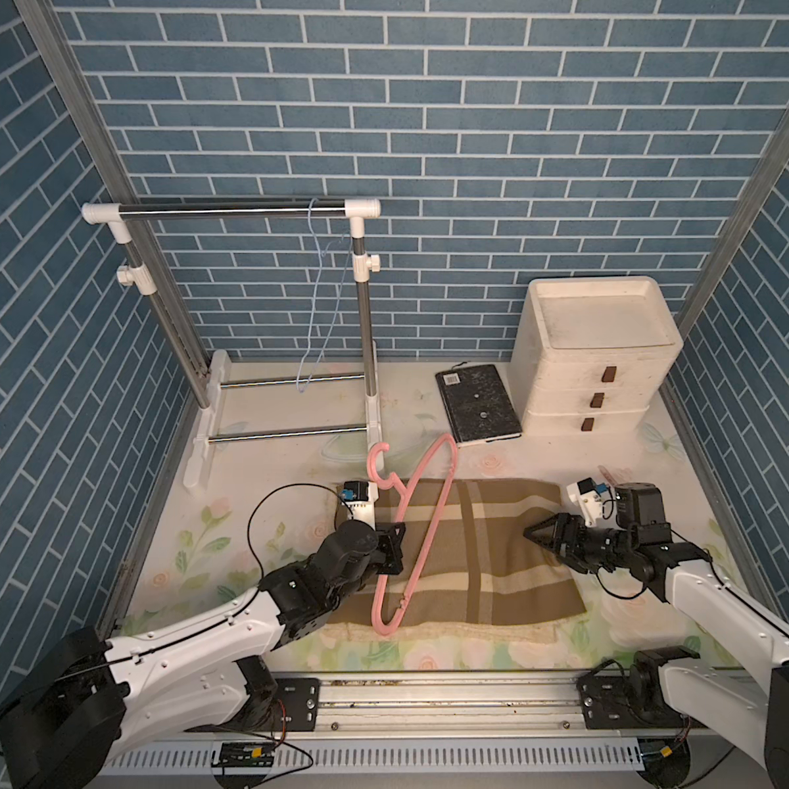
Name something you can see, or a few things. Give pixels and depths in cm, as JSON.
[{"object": "white drawer cabinet", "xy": [588, 355], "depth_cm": 90.7}, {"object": "black notebook", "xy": [479, 407], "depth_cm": 111.2}, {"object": "metal clothes rack", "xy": [210, 380], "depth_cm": 114.2}]
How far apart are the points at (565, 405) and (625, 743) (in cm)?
58.4
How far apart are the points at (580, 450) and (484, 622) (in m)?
0.45
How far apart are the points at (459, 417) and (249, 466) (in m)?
0.47
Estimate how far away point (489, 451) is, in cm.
106.8
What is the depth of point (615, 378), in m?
0.95
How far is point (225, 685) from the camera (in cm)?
60.7
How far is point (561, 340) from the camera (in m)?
0.94
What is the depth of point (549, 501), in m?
0.94
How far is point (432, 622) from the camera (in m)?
0.81
